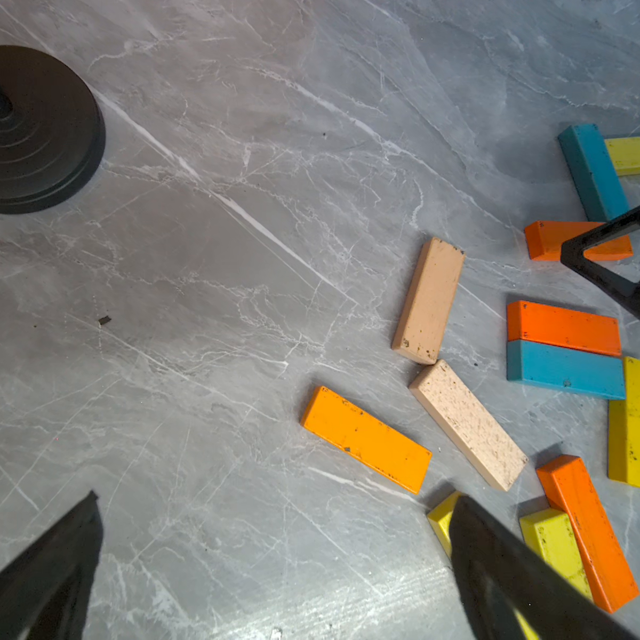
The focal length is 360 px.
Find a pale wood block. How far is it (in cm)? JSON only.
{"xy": [437, 388], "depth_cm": 24.8}
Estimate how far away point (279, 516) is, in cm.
22.7
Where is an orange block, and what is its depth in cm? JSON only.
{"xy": [565, 478], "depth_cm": 25.0}
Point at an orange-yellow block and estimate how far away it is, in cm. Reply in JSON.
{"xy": [381, 447], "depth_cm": 23.2}
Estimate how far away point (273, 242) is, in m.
0.266
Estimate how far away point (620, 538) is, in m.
0.263
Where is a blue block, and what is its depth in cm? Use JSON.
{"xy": [541, 365], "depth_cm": 26.4}
